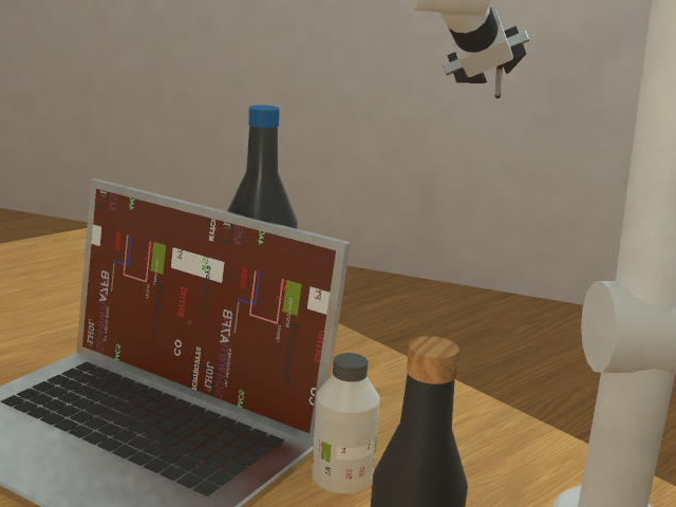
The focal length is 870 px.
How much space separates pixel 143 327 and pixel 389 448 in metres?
0.446

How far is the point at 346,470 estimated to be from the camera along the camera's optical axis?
758 mm

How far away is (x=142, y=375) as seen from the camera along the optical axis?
3.027 ft

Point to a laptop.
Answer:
(165,367)

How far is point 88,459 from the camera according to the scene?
0.771 metres

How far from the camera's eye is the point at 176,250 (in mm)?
880

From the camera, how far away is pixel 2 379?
925 millimetres

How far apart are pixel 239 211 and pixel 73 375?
0.830 feet

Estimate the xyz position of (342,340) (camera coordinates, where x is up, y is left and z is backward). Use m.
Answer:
(-0.107, -0.006, -1.068)

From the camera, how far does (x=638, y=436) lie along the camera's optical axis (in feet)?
2.126

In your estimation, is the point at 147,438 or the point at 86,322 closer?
the point at 147,438

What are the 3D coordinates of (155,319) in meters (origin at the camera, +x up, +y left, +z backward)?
(-0.069, 0.189, -0.904)

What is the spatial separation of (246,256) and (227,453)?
0.608 ft

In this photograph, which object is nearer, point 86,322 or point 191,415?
point 191,415

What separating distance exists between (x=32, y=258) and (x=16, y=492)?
0.612m

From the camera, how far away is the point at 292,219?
34.58 inches

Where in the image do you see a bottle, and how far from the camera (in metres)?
(345, 427), 0.744 metres

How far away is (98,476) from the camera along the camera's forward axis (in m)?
0.748
